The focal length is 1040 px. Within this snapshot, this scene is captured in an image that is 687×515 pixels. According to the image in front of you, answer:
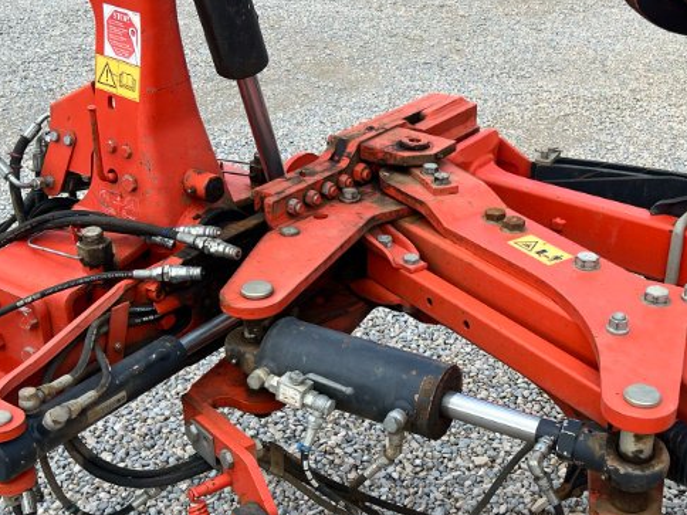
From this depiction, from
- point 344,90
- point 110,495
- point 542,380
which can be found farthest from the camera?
point 344,90

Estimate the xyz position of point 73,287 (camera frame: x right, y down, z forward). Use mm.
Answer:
(-563, 64, 2250)

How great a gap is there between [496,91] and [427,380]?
14.8ft

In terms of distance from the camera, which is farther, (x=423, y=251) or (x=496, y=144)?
(x=496, y=144)

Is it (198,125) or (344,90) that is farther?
(344,90)

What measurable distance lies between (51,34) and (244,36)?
5037 mm

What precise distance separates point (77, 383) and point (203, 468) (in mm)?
338

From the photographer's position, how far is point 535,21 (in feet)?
24.2

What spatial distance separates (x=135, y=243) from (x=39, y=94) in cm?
399

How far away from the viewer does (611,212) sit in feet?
8.04

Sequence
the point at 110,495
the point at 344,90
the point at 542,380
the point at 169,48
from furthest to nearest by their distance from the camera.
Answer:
the point at 344,90 > the point at 110,495 > the point at 169,48 > the point at 542,380

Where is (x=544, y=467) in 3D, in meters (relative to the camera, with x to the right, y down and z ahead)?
(0.37, 0.39, 1.89)

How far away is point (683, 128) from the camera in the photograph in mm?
5610

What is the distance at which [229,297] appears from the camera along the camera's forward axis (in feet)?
6.77

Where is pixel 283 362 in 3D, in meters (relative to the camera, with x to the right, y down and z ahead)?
(-0.12, 0.21, 2.06)

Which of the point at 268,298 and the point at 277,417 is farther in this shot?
the point at 277,417

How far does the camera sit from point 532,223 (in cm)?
231

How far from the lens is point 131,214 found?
2490 mm

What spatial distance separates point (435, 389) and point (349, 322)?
1.87 ft

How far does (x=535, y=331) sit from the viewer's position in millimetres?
2079

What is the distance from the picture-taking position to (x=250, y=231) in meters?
2.45

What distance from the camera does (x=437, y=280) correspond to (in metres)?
2.23

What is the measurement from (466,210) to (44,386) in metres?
0.95
